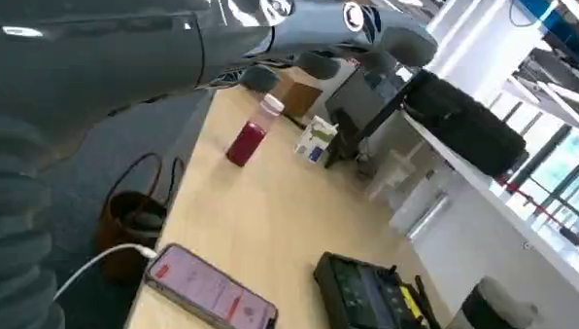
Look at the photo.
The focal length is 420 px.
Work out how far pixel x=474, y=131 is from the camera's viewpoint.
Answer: 86.3 cm
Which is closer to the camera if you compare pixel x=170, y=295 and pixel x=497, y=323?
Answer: pixel x=170, y=295
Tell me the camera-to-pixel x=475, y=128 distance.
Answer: 86.1 cm
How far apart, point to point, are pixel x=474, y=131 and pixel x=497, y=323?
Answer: 44.0 cm
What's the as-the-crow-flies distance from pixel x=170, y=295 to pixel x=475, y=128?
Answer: 71.0 cm
